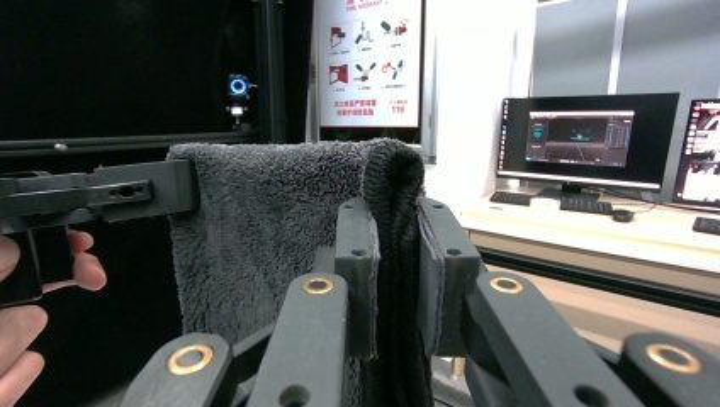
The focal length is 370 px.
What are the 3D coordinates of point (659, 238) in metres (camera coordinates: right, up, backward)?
(0.892, -0.105, -1.087)

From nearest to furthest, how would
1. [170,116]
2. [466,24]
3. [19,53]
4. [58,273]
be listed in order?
[58,273] < [19,53] < [170,116] < [466,24]

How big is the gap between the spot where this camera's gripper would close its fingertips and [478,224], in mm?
1330

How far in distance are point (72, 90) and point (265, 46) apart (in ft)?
2.149

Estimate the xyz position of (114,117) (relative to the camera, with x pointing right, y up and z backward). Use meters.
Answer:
(-0.760, 0.265, -1.138)

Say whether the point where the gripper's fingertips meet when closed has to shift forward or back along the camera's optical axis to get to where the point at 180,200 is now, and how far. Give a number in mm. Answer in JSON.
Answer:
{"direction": "forward", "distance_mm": 58}

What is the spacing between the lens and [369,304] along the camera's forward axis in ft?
0.251

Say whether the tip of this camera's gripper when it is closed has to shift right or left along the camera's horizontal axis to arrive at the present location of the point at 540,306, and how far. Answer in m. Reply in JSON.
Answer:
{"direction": "right", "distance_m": 0.023}

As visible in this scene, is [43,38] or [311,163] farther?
[43,38]

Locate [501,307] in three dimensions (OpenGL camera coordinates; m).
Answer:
(0.024, -0.018, -0.063)

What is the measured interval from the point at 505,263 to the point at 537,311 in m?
1.040

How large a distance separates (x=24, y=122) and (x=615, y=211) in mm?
1817

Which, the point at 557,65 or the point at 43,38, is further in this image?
the point at 557,65

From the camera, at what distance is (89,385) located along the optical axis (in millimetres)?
1324

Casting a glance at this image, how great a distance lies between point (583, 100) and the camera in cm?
145.2

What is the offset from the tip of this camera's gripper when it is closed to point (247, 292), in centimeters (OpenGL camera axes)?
(-5.5, -3.1, -4.1)

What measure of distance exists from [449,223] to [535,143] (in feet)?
5.542

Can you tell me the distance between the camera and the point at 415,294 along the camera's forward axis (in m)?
0.092

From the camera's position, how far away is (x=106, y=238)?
125.8 centimetres

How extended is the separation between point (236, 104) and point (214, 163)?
1.407m

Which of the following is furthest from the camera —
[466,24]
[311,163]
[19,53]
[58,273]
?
[466,24]

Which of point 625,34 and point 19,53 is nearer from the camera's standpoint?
point 19,53

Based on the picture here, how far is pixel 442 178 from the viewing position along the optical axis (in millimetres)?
1438

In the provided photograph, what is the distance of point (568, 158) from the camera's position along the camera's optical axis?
59.84 inches

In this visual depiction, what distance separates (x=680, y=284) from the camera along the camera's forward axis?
104.0cm

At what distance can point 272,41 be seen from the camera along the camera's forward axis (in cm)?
141.5

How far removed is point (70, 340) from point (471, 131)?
1.646 metres
